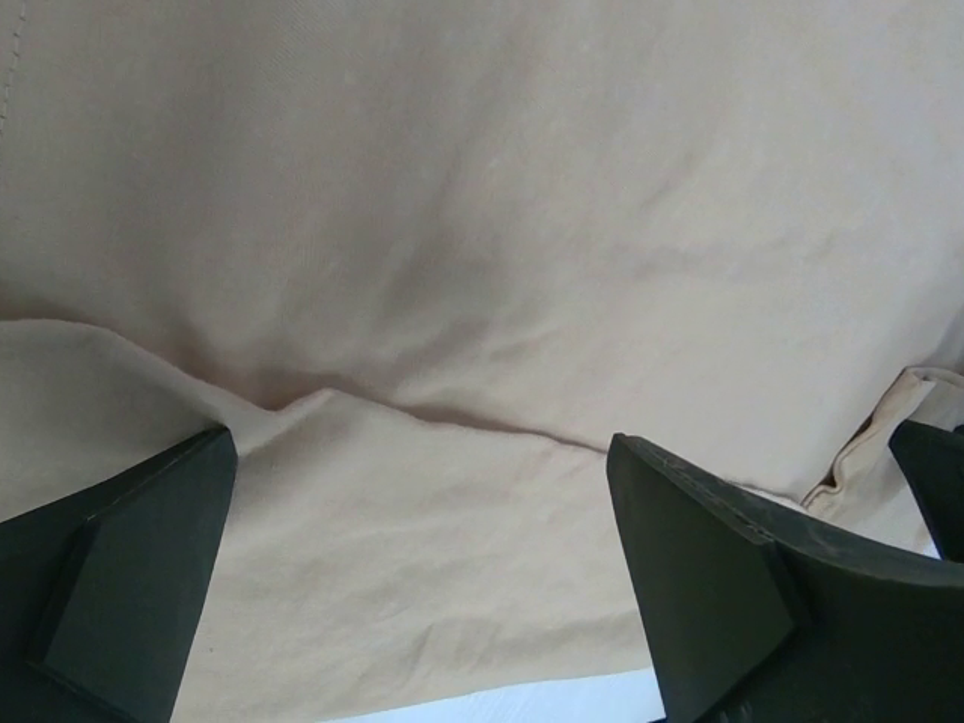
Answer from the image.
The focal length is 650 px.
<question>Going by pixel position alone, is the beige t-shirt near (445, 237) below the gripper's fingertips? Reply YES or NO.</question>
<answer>NO</answer>
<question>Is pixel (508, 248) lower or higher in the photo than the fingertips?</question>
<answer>higher</answer>
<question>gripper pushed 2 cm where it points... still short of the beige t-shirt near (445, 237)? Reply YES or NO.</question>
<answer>YES</answer>
